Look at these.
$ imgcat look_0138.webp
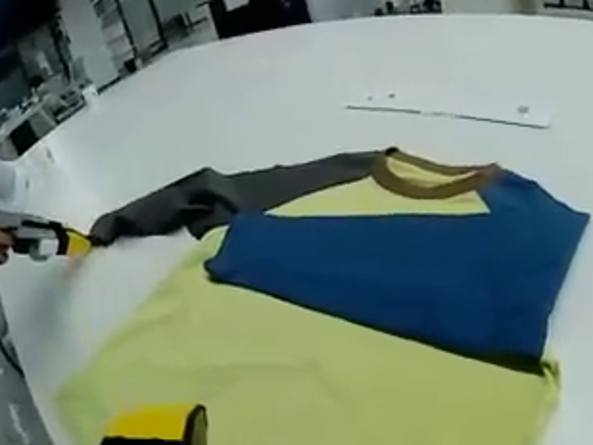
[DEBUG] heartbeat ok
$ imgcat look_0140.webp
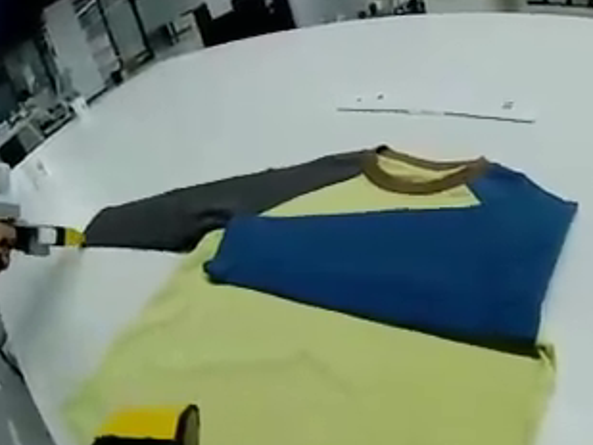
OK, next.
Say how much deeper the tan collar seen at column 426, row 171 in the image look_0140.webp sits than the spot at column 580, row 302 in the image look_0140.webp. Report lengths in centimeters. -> 17.3 cm
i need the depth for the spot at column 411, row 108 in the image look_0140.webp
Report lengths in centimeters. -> 53.6 cm
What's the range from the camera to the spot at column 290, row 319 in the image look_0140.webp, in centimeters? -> 31.7 cm
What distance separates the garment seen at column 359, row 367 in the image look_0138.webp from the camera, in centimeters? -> 25.8 cm
